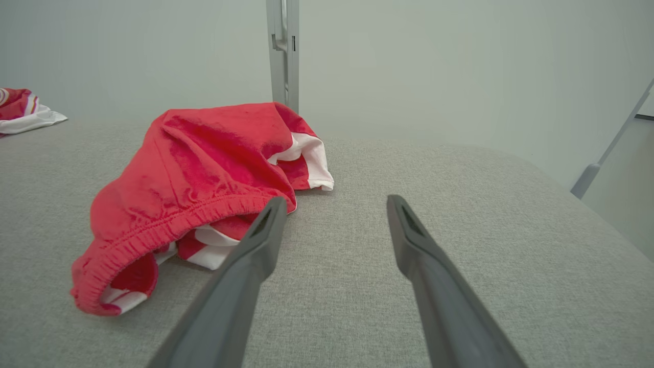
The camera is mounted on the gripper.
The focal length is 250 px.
**Question:** Work out which of the point at [400, 39] and the point at [236, 276] is closer to the camera.
**Answer:** The point at [236, 276]

**Question:** Please give distance of the point at [359, 339] from the point at [375, 237].
**Answer:** 94 mm

**Question:** From this vantage point, how far off is the point at [239, 140]?
**Answer:** 230 mm

**Question:** Is it the case that the point at [375, 237] lies farther from the camera than the point at [359, 339]?
**Answer:** Yes

**Question:** what depth is the point at [330, 114] at
**Answer:** 753 mm

**Question:** How far is it from the point at [330, 114] over to the point at [72, 261]?
**Answer:** 654 mm

